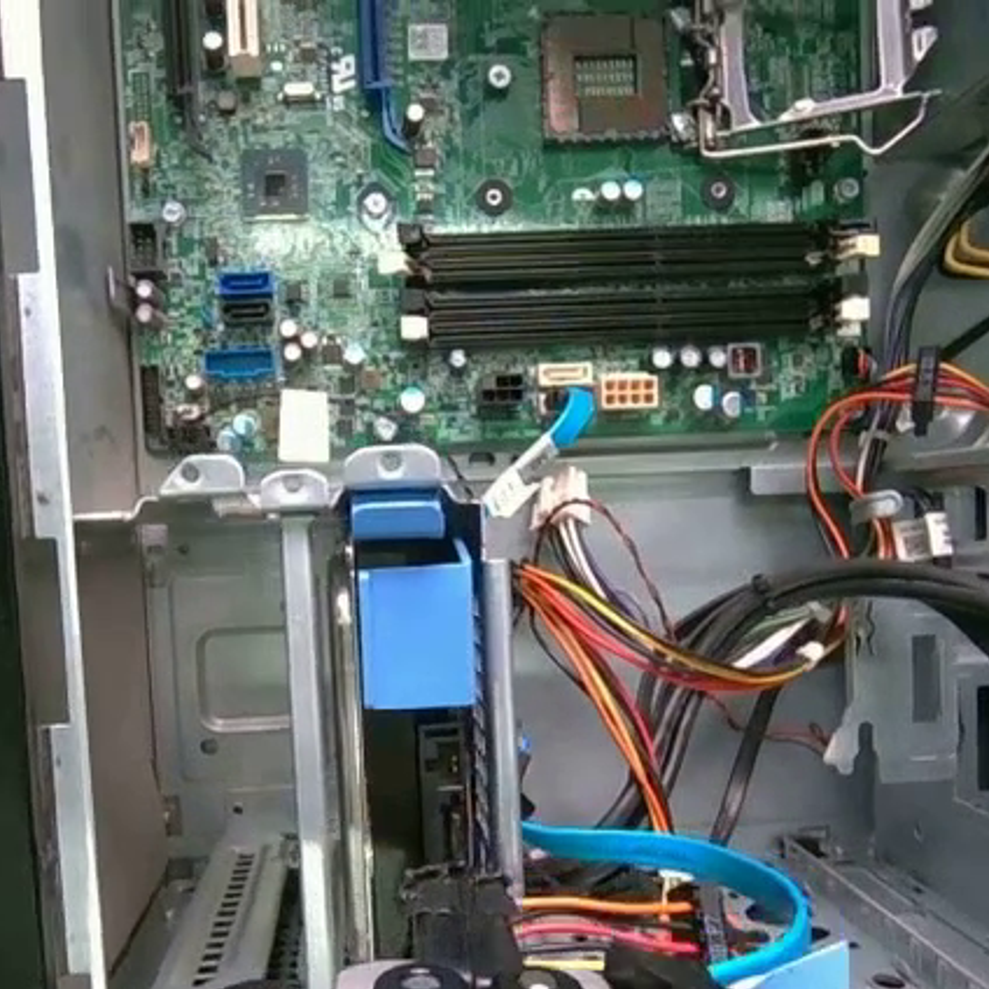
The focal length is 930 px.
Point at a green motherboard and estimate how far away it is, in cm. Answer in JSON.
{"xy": [416, 211], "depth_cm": 30.8}
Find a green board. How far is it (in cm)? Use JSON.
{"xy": [323, 255], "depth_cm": 30.8}
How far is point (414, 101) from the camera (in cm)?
30.6
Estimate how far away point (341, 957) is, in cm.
18.3
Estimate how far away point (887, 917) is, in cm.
26.1
